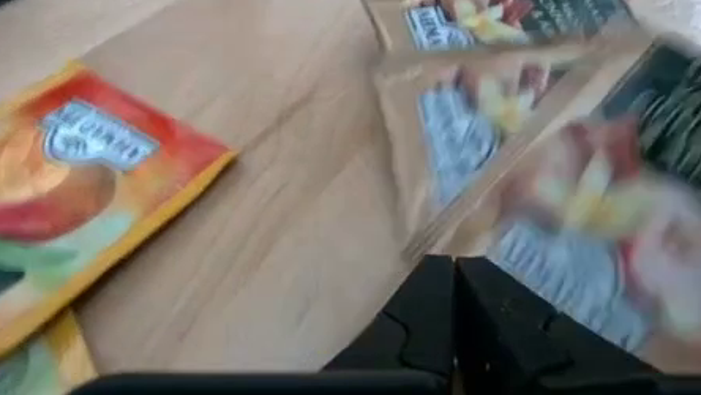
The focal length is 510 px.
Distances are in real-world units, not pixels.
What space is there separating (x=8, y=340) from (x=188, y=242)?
0.119 ft

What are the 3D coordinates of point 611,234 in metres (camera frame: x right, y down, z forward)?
(0.058, 0.008, 0.108)

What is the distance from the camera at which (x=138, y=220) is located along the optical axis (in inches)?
4.69

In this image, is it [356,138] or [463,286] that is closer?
[463,286]

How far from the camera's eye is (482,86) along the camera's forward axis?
14.0cm

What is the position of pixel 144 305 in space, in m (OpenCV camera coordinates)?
(-0.042, 0.022, 0.111)

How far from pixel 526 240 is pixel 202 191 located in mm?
78

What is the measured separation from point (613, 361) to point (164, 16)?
0.563ft

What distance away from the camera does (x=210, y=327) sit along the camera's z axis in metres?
0.107

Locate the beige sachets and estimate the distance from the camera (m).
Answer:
[558, 163], 0.121 m

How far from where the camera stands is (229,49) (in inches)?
6.53

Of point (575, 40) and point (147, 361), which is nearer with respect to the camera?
point (147, 361)

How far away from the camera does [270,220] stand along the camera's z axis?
12.4 centimetres

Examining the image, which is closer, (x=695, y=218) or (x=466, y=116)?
(x=695, y=218)

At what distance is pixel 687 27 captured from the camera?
6.86 inches

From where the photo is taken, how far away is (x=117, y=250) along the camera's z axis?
0.115m

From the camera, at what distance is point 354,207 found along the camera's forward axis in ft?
0.412

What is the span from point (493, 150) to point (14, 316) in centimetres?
10.7
